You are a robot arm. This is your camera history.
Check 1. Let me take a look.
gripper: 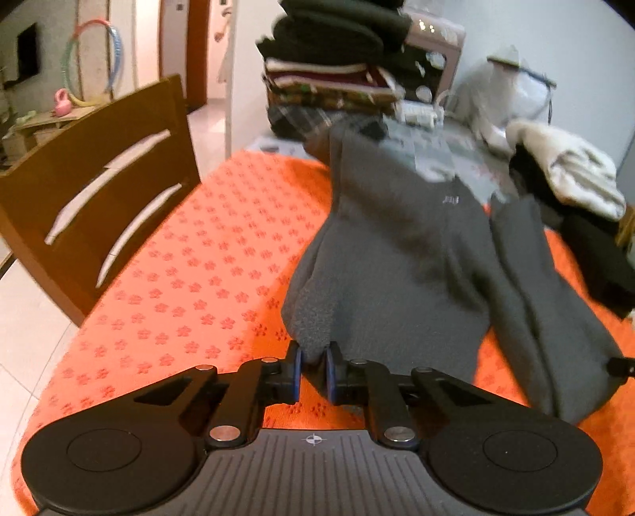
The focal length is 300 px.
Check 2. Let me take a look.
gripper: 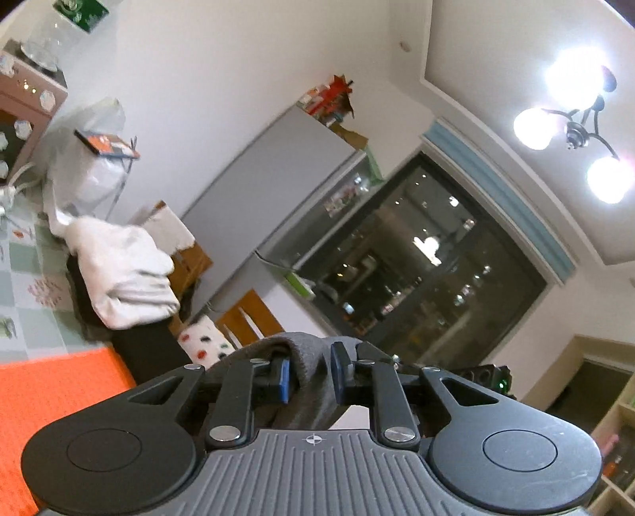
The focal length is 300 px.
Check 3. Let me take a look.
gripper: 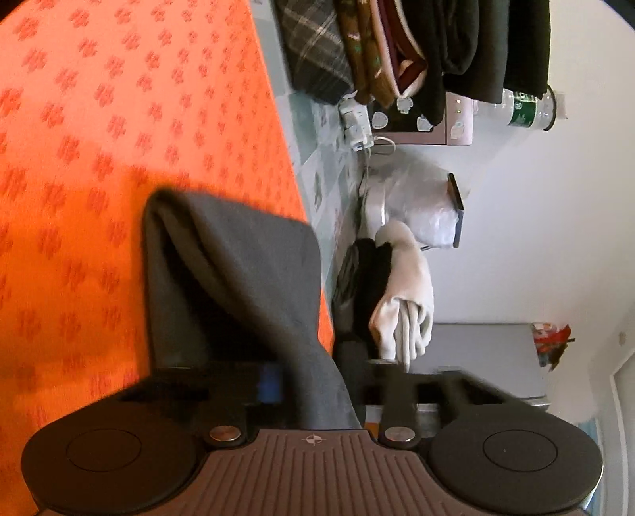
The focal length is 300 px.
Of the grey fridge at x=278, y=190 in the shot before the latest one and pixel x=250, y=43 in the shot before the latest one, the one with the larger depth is the grey fridge at x=278, y=190 in the shot before the latest one.
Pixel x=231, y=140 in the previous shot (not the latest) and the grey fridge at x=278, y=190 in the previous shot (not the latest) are 36.4 cm apart.
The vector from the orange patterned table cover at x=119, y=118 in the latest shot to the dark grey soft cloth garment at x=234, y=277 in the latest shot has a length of 9.4 cm.
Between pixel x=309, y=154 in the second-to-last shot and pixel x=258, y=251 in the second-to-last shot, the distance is 54.2 cm.
